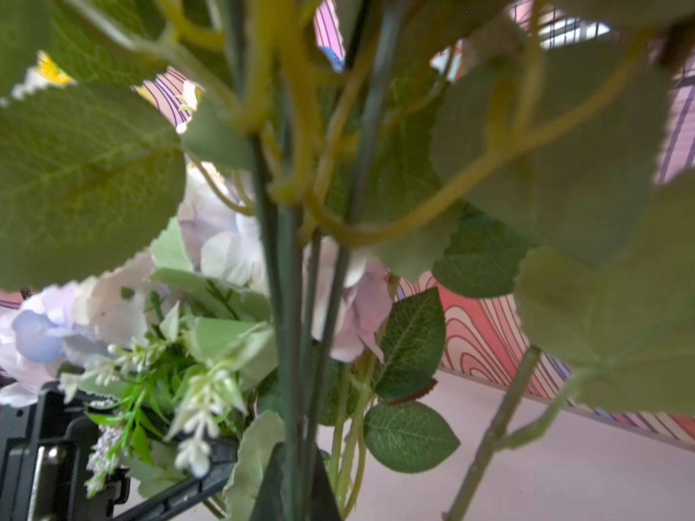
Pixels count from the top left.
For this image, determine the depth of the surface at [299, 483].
It's 67 millimeters away.
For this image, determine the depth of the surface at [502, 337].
It's 587 millimeters away.
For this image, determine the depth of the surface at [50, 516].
It's 113 millimeters away.
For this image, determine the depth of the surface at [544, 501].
It's 384 millimeters away.
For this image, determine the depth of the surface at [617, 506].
It's 377 millimeters away.
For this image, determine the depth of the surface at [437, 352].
It's 158 millimeters away.
